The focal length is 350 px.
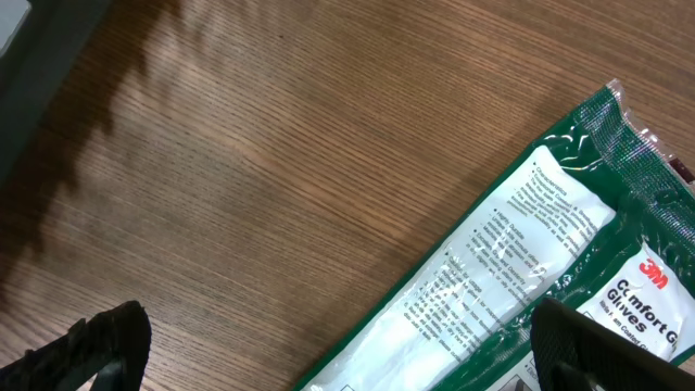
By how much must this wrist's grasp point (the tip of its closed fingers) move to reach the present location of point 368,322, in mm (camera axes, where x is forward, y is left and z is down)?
(86, -12, 31)

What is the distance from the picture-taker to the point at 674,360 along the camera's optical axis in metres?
0.182

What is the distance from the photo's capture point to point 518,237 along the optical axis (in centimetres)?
17.7

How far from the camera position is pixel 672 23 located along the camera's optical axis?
0.201m

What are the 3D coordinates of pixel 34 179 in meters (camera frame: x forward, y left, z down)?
(0.188, 0.169, -0.009)

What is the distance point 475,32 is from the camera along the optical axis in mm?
198

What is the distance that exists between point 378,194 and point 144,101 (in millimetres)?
137

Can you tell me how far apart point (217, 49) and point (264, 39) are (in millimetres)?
26

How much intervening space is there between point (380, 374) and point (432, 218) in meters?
0.083

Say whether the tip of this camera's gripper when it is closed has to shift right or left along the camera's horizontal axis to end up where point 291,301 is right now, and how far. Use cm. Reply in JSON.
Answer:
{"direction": "left", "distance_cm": 2.9}

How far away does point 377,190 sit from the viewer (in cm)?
19.2

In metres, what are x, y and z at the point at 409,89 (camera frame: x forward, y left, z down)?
(0.195, -0.034, -0.059)

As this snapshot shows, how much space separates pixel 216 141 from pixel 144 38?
0.071m

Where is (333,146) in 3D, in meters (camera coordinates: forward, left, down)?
(0.193, 0.008, -0.027)

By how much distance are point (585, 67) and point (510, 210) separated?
0.098 meters

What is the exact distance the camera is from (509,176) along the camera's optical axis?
7.19 inches

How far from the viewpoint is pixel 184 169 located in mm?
190

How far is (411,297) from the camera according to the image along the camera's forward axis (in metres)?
0.174

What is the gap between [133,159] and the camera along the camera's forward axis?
19.0 cm

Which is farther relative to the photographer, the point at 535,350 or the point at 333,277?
the point at 333,277

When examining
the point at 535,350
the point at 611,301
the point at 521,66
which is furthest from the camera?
the point at 521,66

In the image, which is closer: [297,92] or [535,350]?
[535,350]

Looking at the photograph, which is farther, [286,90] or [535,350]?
[286,90]

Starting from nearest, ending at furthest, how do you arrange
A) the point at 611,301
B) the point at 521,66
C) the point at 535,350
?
the point at 535,350 → the point at 611,301 → the point at 521,66

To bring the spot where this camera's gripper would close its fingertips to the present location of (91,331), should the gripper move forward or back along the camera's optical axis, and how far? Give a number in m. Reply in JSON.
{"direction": "back", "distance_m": 0.021}

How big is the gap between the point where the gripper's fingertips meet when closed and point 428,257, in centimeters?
9.2

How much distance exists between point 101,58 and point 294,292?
6.56 inches
